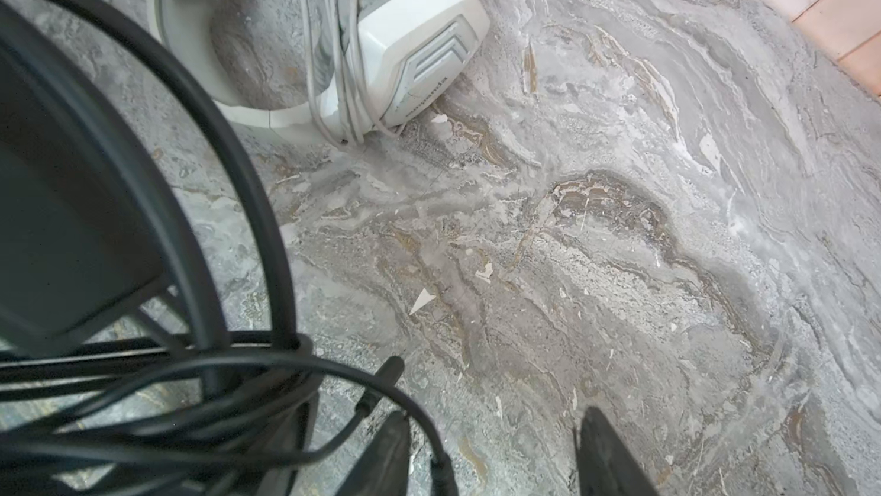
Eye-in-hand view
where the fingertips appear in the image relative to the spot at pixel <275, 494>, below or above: above
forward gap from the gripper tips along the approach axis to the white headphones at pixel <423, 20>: 7.0 in
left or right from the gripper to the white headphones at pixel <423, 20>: left
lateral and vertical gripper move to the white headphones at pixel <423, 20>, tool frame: left: 1.4 in; up: 2.9 in
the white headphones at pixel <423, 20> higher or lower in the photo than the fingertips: higher
